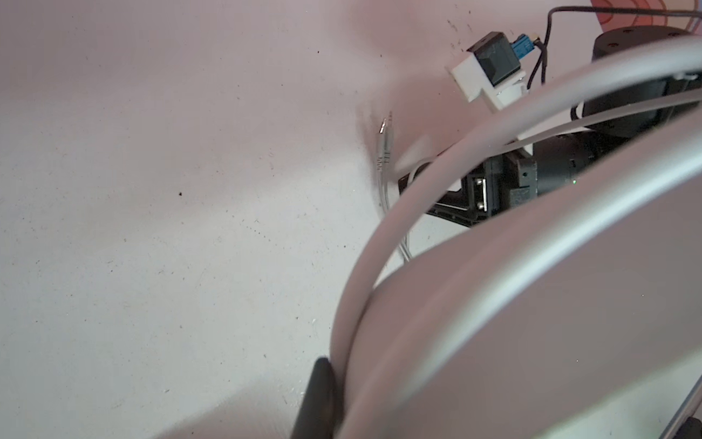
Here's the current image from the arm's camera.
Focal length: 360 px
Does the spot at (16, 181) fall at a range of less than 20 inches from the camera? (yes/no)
yes
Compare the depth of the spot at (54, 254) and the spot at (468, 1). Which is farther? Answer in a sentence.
In terms of distance to the camera, between the spot at (54, 254) and the spot at (468, 1) the larger belongs to the spot at (468, 1).
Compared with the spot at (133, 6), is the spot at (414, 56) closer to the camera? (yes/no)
no
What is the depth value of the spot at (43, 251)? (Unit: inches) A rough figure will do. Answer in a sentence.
The spot at (43, 251) has a depth from the camera of 10 inches.
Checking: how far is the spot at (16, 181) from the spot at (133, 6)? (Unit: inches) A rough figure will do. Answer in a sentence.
The real-world distance between the spot at (16, 181) and the spot at (133, 6) is approximately 6 inches.
